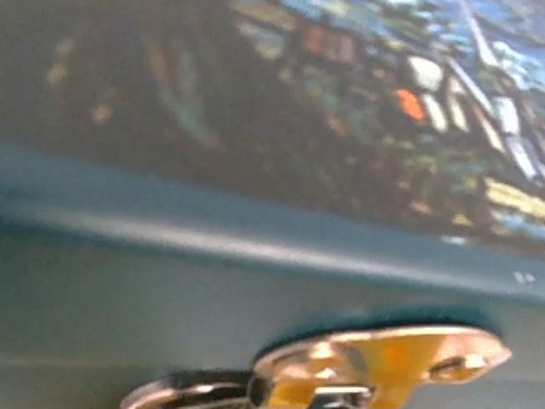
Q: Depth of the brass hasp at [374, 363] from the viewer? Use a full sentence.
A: The distance from the camera to the brass hasp at [374, 363] is 0.060 meters.
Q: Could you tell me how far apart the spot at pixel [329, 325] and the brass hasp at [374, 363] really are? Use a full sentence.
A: Going straight from the spot at pixel [329, 325] to the brass hasp at [374, 363] covers 0.007 meters.
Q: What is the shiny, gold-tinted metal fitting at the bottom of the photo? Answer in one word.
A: Latch
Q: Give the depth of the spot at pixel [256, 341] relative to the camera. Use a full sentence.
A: The depth of the spot at pixel [256, 341] is 0.056 meters.
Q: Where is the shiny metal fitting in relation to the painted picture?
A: The shiny metal fitting is below the painted picture.
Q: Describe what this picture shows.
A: It is a blurry close-up of a dark teal surface with a colourful painted picture above a rounded edge and a shiny metal fitting below it.
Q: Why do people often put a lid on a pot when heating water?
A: A lid keeps the heat in, so the water boils faster.
